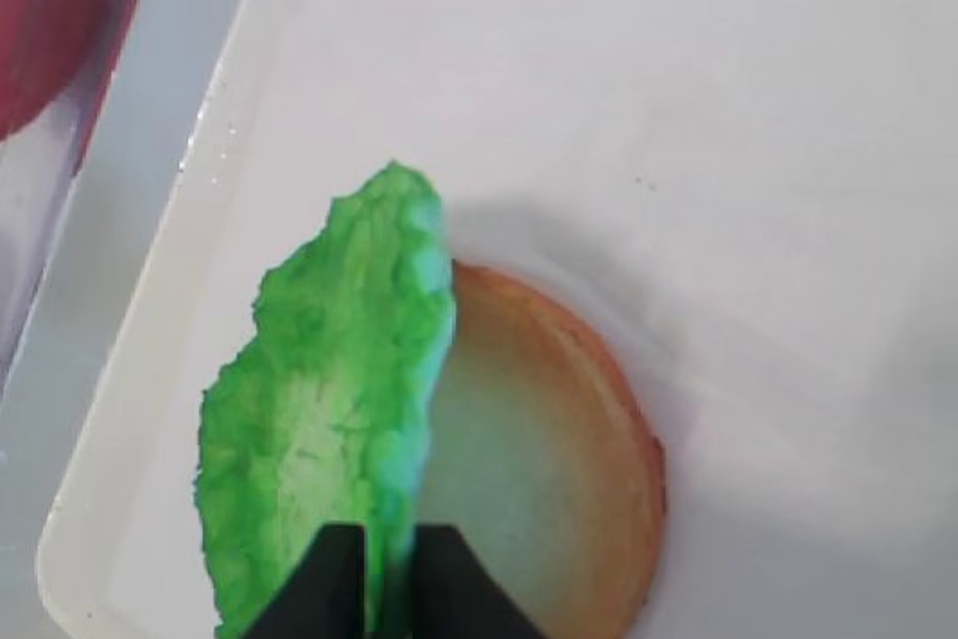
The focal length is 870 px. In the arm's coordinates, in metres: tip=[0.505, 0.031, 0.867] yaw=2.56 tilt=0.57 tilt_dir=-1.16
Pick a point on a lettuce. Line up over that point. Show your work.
Lettuce: at (322, 451)
Where the gripper would land: (385, 583)
Gap right in the image ≈ -0.016 m
Gap up in the image ≈ 0.017 m
Image right, in the arm's axes = (cos(yaw), sin(yaw)) = (cos(2.56), sin(2.56)) = (-0.836, 0.549)
Image up, in the arm's axes = (-sin(yaw), cos(yaw)) = (-0.549, -0.836)
Move = gap right × image right + gap up × image up = -0.016 × (-0.836, 0.549) + 0.017 × (-0.549, -0.836) = (0.004, -0.023) m
New position = tip + move = (0.505, 0.031) + (0.004, -0.023) = (0.509, 0.008) m
Distance to move = √(0.004² + (-0.023)²) = 0.023 m
Already lined up (within 0.02 m)? 0.023 ≥ 0.02, so no
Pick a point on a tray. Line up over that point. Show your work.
Tray: at (99, 541)
Where the gripper would land: (385, 583)
Gap right in the image ≈ -0.138 m
Gap up in the image ≈ -0.026 m, after correcting for the viewing angle (in raw pixels, the point is above the landing spot)
Image right, in the arm's axes = (cos(yaw), sin(yaw)) = (cos(2.56), sin(2.56)) = (-0.836, 0.549)
Image up, in the arm's axes = (-sin(yaw), cos(yaw)) = (-0.549, -0.836)
Move = gap right × image right + gap up × image up = -0.138 × (-0.836, 0.549) + (-0.026) × (-0.549, -0.836) = (0.130, -0.054) m
New position = tip + move = (0.505, 0.031) + (0.130, -0.054) = (0.635, -0.023) m
Distance to move = √(0.130² + (-0.054)²) = 0.141 m
Already lined up (within 0.02 m)? 0.141 ≥ 0.02, so no
